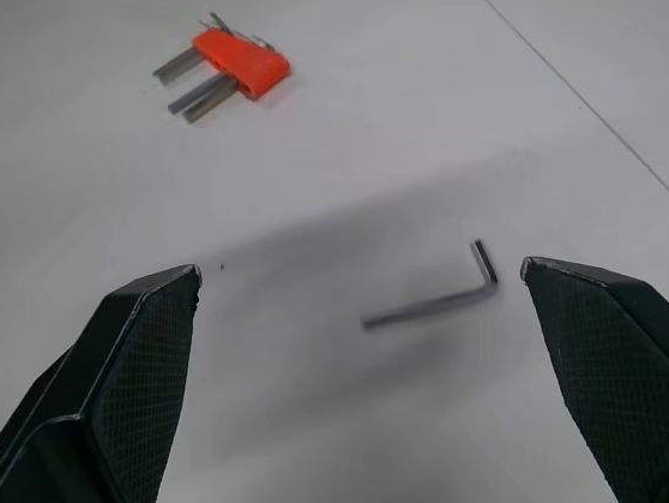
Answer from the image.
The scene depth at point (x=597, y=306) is 8 cm.
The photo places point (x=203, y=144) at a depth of 24 cm.
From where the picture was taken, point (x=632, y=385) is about 7 cm away.
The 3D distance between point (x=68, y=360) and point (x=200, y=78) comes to 23 cm.
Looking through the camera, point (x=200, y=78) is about 26 cm away.
